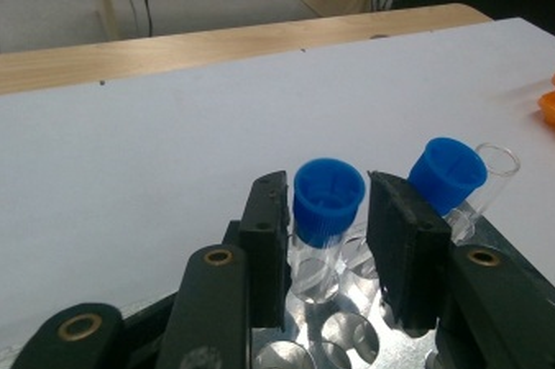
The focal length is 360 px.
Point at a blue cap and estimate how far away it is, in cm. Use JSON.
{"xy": [329, 184], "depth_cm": 7.8}
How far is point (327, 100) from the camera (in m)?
0.33
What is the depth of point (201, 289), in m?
0.06
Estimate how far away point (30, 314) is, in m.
0.17
